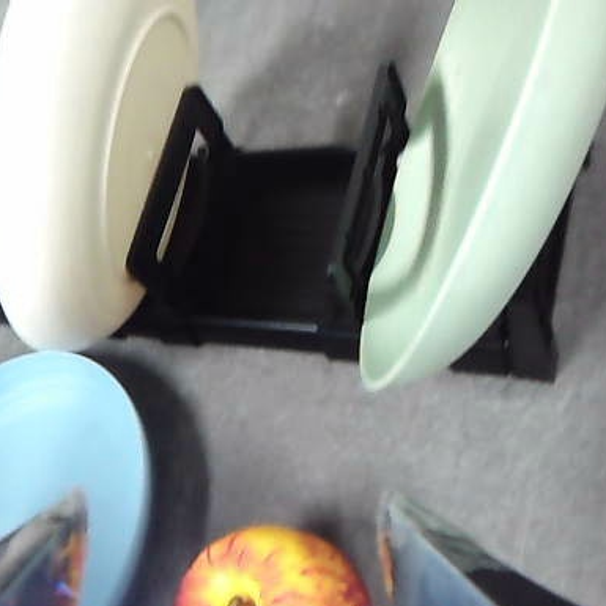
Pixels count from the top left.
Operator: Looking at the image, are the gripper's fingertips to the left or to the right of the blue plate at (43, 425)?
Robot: right
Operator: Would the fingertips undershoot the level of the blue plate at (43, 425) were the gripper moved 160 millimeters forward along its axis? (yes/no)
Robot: yes
